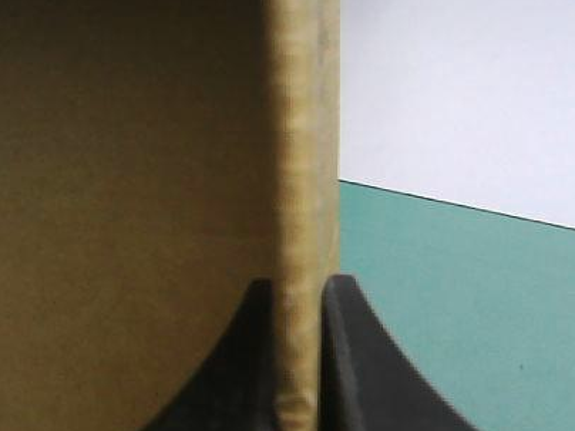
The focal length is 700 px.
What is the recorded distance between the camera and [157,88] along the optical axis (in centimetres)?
17.9

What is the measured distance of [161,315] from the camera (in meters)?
0.19

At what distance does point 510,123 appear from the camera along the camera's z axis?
6.161 ft

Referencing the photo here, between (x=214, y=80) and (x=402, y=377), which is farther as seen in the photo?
(x=214, y=80)

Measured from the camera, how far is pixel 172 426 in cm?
7.8

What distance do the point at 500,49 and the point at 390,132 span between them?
1.648 ft

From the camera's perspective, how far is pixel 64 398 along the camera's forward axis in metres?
0.20

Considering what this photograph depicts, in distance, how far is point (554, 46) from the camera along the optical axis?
2.08 m

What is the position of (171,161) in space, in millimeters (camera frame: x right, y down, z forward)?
(-30, -14, 183)

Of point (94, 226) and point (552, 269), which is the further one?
point (552, 269)

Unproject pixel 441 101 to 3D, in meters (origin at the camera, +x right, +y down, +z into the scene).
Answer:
(0.430, -0.316, 1.933)

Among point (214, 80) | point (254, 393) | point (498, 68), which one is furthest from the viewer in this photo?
point (498, 68)

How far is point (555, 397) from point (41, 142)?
0.45 metres

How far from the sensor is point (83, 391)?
20.3 centimetres

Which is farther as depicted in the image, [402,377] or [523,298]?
[523,298]

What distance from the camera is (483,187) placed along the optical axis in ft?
5.72

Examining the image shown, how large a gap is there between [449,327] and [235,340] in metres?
0.49

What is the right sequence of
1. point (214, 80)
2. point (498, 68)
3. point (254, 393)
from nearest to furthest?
point (254, 393) → point (214, 80) → point (498, 68)

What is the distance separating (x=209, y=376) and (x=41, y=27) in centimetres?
12.6

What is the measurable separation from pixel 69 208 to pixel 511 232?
0.50m

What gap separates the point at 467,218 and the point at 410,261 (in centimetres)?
7.3

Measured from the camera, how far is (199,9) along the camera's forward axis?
0.565ft

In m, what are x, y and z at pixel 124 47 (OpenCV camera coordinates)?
(-0.042, -0.043, 0.178)
